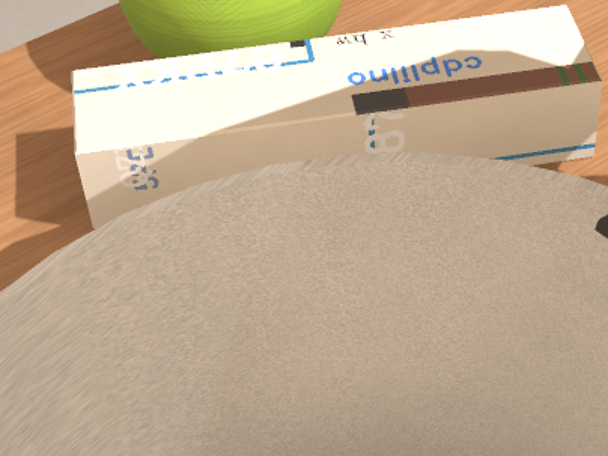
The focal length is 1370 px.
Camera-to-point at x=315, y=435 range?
That's 37.2 centimetres.
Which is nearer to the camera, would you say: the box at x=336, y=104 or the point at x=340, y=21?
Closer: the box at x=336, y=104
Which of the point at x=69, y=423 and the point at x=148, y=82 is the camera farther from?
That would be the point at x=148, y=82.
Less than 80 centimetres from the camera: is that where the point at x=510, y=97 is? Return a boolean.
True
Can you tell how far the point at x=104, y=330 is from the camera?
About 31.2 centimetres.
